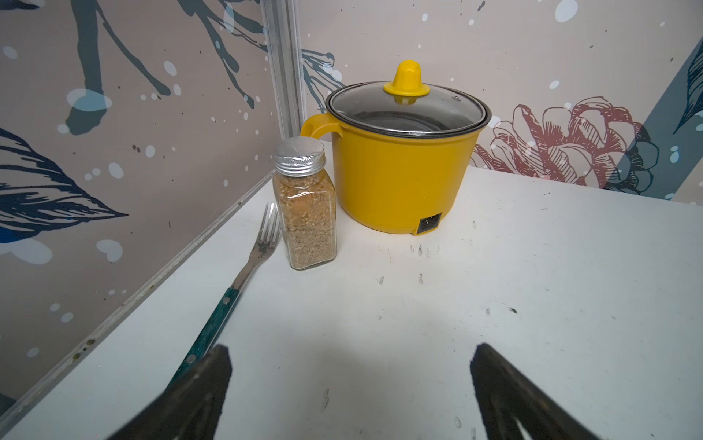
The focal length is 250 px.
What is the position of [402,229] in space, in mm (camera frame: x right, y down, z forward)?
(61, 16, 285)

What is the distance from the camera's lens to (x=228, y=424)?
0.16 metres

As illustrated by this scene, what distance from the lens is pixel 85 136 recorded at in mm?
219

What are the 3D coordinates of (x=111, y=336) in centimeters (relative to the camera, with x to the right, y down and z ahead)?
(-19.5, 9.3, 20.1)

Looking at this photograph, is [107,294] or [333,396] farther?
[107,294]

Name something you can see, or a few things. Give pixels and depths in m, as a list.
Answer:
- spice jar [304,213]: 0.209 m
- yellow pot [400,178]: 0.238 m
- fork [260,244]: 0.274 m

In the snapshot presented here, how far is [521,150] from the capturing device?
16.33 inches

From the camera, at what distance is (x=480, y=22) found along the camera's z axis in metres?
0.35

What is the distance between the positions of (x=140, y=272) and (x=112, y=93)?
17.9 cm

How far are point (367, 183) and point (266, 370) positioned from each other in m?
0.18

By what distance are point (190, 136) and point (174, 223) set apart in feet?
0.35

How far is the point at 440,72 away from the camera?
0.39 m

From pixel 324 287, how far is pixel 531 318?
188 mm

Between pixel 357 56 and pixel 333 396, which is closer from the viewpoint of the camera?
pixel 333 396

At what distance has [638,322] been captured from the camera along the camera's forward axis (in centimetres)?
21.8

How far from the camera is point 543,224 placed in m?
0.31

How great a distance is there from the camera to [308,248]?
0.773 ft

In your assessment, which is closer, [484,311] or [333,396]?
[333,396]
